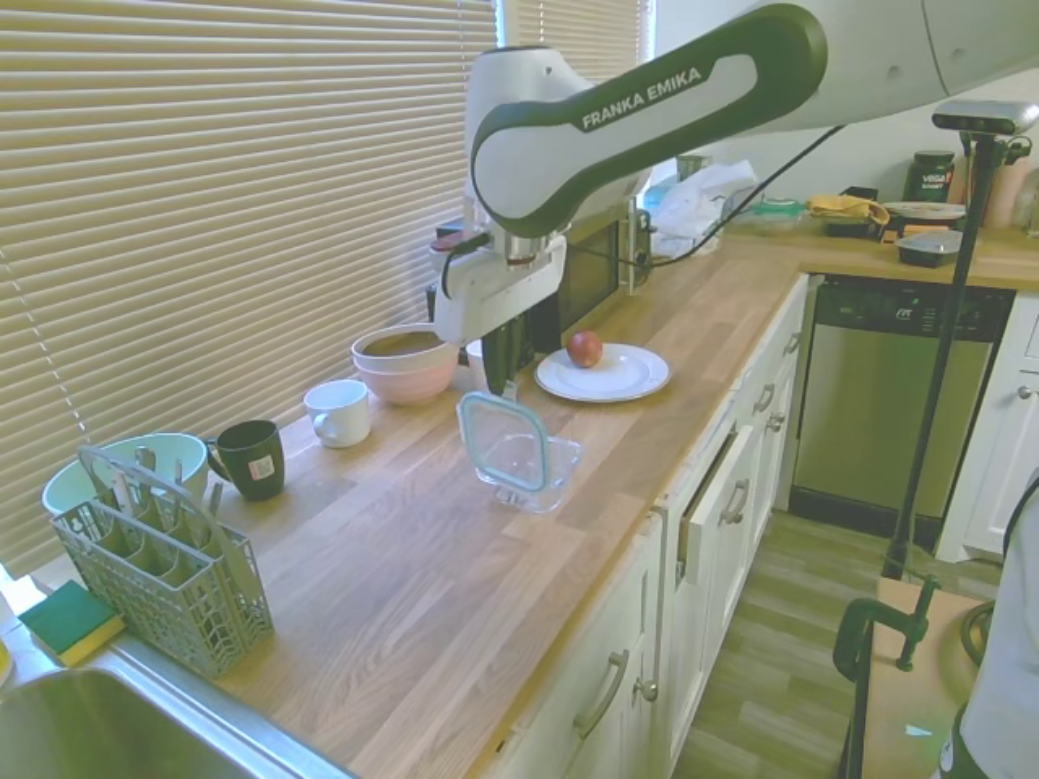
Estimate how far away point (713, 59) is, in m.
0.386
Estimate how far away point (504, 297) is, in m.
0.654
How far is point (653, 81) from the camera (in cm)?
40.6
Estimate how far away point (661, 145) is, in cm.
41.8
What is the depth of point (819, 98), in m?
0.386
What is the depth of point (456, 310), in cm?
59.8
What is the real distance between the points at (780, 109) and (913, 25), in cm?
7.6
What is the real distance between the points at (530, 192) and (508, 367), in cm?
28.7
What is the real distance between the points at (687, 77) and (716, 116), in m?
0.030
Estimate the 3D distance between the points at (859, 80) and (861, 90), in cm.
0.7
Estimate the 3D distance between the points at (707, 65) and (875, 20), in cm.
9.2
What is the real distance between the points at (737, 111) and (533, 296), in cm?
34.3
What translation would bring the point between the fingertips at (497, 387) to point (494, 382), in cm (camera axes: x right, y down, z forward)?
-0.3, -0.6, -1.2
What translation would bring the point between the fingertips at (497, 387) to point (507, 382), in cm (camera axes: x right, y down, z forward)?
1.1, -0.6, -0.9
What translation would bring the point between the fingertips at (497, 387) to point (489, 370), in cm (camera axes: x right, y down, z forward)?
-0.9, -1.8, -1.9
